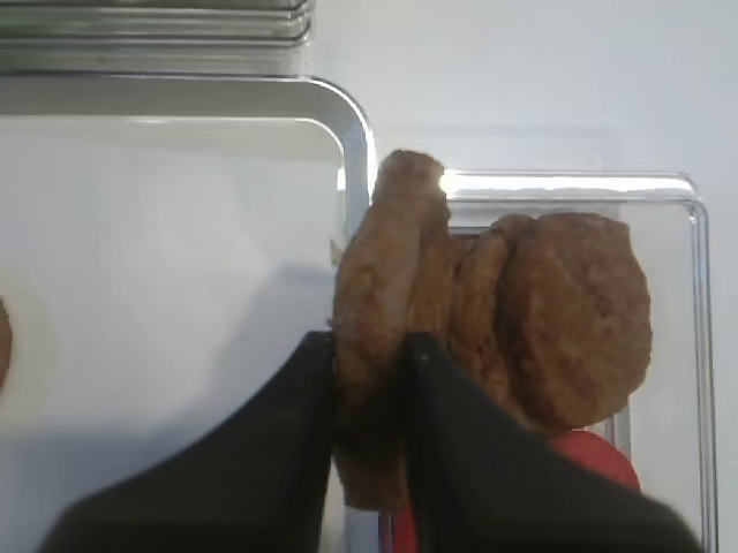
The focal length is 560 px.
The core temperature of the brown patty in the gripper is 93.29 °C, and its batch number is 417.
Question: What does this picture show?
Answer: A dark gripper holds a brown patty on its edge above shiny rimmed containers, with more brown patties beside it.

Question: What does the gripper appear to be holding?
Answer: A brown patty

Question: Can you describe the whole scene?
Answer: Shiny rimmed containers sit on a pale surface, seen from above. A dark, blurry gripper at the bottom holds a brown patty upright near the rim between two containers. More brown patties and something smooth and red are on the right, and a bit of another brown item shows at the left edge.

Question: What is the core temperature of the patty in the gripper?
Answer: The core temperature of the patty is 93.29 °C.

Question: Of the brown meat patty seen at (381, 277) and the spot at pixel (257, 137), which is a longer way from the camera? Tell me briefly.
Answer: The spot at pixel (257, 137), by depth.

